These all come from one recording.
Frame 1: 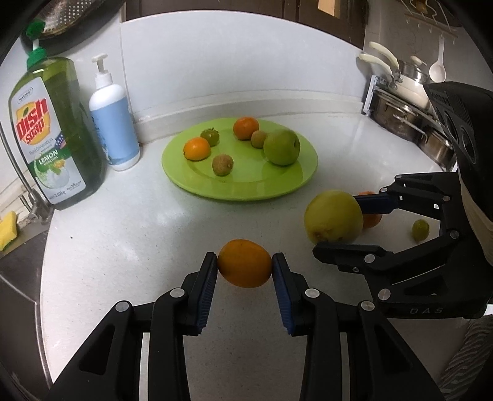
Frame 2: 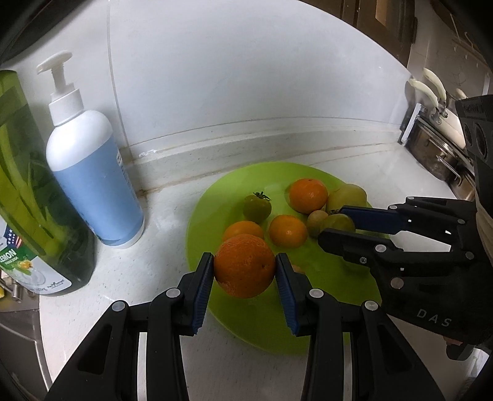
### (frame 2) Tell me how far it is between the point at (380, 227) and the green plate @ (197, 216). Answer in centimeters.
~16.1 cm

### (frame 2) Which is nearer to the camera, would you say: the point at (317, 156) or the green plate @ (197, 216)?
The green plate @ (197, 216)

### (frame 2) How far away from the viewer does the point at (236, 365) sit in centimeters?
~11.0 cm

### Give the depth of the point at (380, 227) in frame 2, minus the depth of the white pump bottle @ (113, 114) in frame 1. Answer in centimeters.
-6.8 cm

